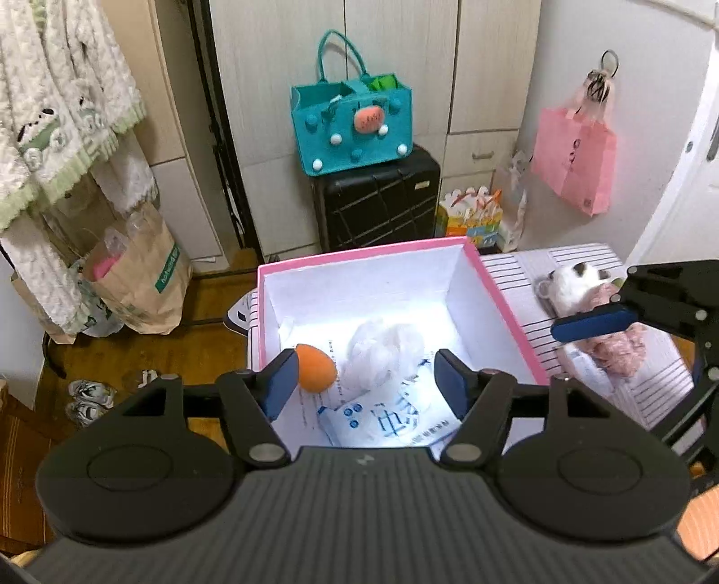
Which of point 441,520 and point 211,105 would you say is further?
point 211,105

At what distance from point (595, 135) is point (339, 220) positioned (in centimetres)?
76.3

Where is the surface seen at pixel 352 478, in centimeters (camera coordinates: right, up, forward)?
(-0.2, -3.3, 4.9)

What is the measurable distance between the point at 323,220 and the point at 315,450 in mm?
866

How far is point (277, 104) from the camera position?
0.793 metres

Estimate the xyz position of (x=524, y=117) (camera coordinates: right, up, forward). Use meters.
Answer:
(0.610, 0.606, 1.053)

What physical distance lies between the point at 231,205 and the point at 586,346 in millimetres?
1239

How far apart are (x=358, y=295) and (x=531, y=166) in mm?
956

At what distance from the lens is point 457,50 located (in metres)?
0.807

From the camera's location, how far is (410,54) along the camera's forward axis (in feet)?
2.597

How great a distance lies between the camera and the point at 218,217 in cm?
115.6

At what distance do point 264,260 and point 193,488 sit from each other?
3.899 ft

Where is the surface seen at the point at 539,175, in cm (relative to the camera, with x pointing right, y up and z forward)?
(59.0, 34.1, 96.9)

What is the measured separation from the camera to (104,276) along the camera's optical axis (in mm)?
683

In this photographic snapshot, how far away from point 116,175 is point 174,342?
61.7 centimetres

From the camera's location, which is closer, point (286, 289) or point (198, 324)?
point (286, 289)

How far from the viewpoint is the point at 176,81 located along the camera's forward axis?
75.2cm

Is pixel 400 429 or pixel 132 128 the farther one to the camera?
pixel 132 128

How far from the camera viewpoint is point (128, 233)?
0.776 metres

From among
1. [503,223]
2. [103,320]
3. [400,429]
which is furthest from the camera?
[503,223]

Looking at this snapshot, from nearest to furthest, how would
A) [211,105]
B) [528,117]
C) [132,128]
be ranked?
1. [132,128]
2. [211,105]
3. [528,117]

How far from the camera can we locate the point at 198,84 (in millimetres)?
876

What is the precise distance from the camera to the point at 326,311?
0.347 metres
